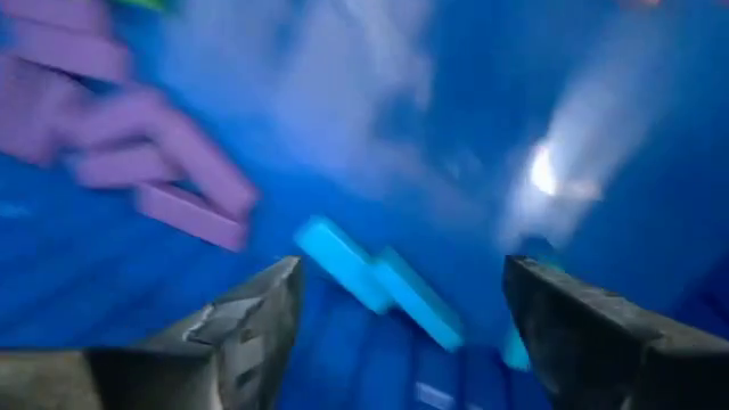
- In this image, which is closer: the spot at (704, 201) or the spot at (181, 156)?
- The spot at (704, 201).
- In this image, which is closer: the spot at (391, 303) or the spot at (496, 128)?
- The spot at (496, 128).
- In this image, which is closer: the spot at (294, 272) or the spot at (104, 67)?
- The spot at (294, 272).
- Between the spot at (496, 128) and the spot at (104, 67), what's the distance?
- 248 mm.
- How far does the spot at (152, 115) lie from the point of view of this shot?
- 242 mm.
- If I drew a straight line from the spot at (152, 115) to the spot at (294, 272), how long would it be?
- 208 mm.
